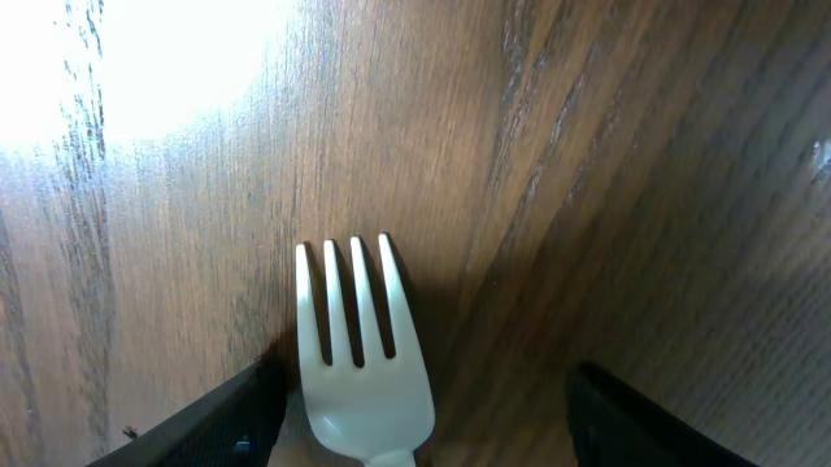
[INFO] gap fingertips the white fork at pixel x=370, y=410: 12 millimeters
